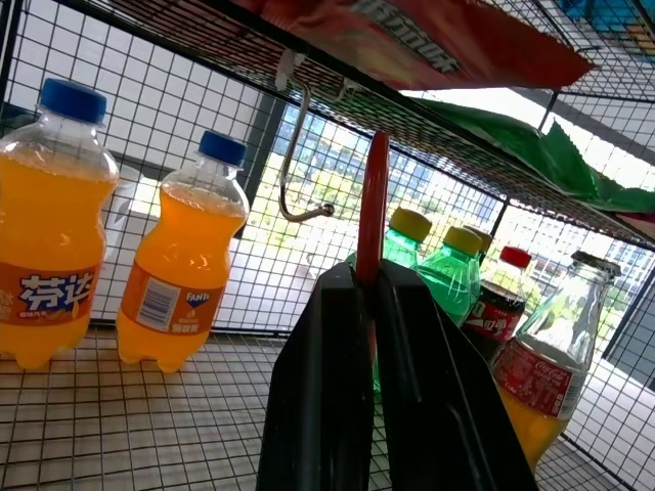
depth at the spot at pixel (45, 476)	19 centimeters
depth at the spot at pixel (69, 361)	27 centimeters
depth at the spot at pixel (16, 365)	24 centimeters
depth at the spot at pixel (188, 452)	23 centimeters
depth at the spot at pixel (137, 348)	26 centimeters
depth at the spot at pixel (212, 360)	33 centimeters
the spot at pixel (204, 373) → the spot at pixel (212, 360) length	2 centimeters
